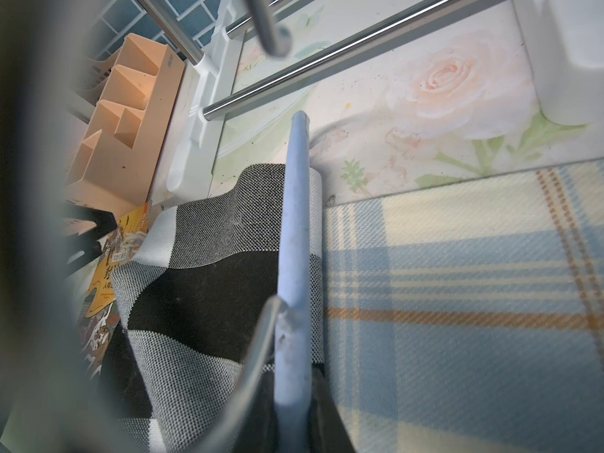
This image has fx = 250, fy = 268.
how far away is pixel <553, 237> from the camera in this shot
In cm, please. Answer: 16.3
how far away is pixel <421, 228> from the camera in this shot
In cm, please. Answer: 19.7
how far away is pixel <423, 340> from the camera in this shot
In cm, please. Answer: 16.8
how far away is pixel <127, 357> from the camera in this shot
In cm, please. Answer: 21.9
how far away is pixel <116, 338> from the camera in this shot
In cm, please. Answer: 23.5
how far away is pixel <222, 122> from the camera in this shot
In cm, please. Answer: 37.6
